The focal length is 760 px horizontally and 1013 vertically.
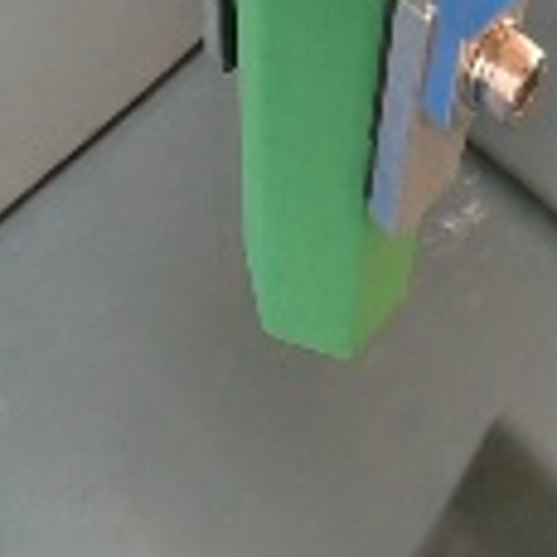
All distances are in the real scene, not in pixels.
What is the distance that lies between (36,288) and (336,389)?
0.160m

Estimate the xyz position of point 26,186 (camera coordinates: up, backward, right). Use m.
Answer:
(0.038, -0.414, -0.138)

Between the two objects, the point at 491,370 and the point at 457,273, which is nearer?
the point at 491,370

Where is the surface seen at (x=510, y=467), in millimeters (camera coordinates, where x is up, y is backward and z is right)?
(-60, -324, 99)

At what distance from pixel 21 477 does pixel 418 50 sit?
28.5 cm

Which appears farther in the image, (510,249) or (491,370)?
(510,249)

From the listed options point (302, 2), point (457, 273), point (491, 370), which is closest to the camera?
point (302, 2)

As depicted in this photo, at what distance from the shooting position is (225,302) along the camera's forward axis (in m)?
0.393

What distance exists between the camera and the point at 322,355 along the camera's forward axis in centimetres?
38.0

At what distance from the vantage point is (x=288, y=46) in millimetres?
134

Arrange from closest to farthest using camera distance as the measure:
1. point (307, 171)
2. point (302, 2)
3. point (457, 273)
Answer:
point (302, 2)
point (307, 171)
point (457, 273)

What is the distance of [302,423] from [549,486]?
113 mm

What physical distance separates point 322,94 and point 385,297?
0.056 metres

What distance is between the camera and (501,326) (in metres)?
0.391

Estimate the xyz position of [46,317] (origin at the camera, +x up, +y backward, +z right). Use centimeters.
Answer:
(-1.5, -38.6, -11.8)

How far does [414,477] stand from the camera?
35.4cm

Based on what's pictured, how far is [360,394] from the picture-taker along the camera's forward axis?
0.372 meters

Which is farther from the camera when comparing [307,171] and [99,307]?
[99,307]

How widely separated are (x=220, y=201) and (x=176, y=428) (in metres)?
0.106

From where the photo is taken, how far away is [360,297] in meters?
0.173

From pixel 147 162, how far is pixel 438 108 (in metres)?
0.325

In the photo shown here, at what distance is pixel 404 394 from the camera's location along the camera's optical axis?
1.222 feet

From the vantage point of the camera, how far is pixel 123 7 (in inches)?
17.20
